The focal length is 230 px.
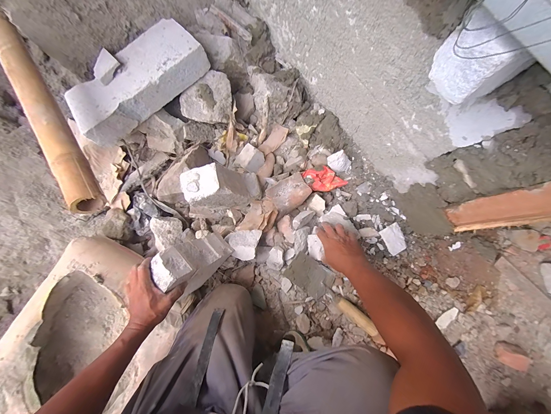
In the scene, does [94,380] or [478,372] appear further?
[478,372]

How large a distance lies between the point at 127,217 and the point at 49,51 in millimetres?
467

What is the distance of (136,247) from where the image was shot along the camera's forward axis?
0.763m

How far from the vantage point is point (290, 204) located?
0.684 metres

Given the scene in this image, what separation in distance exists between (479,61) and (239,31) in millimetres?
671

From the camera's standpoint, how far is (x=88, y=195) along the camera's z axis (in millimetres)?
436

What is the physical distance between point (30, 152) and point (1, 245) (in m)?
0.324

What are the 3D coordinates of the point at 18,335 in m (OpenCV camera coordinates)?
(-0.637, 0.319, 0.580)

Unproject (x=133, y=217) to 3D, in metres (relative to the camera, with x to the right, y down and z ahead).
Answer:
(-0.450, 0.033, 0.740)

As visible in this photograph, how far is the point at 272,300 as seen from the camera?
27.05 inches

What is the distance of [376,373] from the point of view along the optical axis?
0.301 meters

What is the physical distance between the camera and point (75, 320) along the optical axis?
0.695 m

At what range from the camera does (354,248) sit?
1.757 ft

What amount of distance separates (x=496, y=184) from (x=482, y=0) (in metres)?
0.295

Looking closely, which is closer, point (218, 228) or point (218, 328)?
point (218, 328)

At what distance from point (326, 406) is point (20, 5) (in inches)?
38.01

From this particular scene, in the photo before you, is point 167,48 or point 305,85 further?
point 305,85

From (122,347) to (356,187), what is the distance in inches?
26.50

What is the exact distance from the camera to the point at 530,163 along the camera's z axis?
331 mm

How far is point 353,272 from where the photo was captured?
48.4cm

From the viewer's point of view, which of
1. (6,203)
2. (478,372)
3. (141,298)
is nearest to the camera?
(141,298)

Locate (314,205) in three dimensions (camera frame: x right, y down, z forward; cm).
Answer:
(11.9, -0.5, 70.8)

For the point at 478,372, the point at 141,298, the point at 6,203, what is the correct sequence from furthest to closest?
1. the point at 6,203
2. the point at 478,372
3. the point at 141,298
